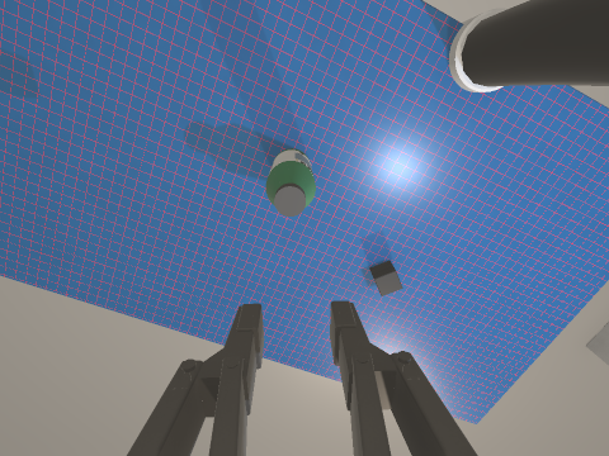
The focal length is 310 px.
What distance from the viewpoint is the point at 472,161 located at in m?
0.449

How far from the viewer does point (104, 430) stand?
1882 millimetres

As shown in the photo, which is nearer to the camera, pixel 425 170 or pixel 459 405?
pixel 425 170

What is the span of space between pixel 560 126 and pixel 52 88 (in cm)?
67.5

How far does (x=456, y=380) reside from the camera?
609 mm

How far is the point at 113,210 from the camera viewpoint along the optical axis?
18.20 inches

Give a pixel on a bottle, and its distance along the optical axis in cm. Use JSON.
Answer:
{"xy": [291, 175], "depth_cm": 31.6}

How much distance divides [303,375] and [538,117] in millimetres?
1685

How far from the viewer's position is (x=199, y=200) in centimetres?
46.0

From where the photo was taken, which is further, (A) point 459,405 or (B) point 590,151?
(A) point 459,405

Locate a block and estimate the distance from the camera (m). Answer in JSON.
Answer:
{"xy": [386, 278], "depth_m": 0.477}

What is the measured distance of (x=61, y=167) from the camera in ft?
1.433

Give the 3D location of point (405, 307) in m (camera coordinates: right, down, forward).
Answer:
(0.174, 0.136, 0.541)

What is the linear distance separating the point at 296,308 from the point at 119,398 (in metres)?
1.827

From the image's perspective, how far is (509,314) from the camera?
553 mm

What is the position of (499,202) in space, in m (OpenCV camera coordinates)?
(0.293, -0.039, 0.473)

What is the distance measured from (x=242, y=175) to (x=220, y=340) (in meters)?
0.301

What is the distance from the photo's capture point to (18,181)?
0.443m
